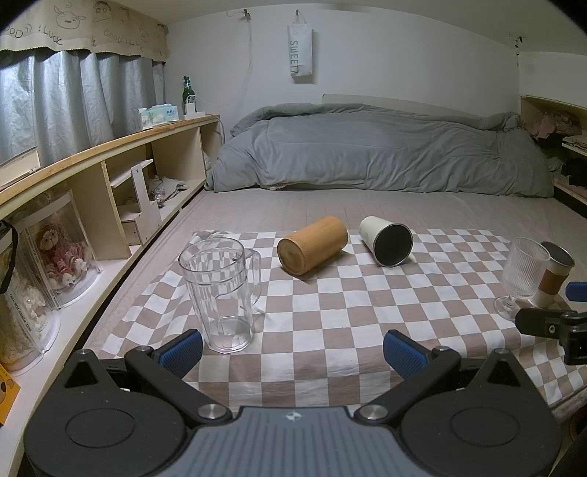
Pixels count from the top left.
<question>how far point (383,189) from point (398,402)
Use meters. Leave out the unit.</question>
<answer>1.189</answer>
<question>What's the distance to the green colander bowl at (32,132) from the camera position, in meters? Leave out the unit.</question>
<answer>Not in frame</answer>
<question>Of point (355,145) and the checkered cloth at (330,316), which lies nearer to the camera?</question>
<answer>checkered cloth at (330,316)</answer>
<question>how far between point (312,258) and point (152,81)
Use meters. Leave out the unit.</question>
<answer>1.362</answer>
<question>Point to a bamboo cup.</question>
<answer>(313,245)</answer>
